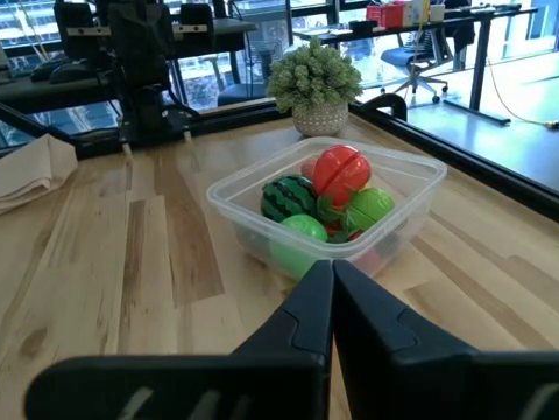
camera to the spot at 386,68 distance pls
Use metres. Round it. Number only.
3.70
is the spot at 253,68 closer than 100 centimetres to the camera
no
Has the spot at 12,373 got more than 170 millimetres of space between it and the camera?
yes
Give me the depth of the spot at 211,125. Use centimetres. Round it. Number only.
73
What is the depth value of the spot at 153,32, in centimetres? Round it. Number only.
48
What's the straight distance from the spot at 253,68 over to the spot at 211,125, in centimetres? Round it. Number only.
230
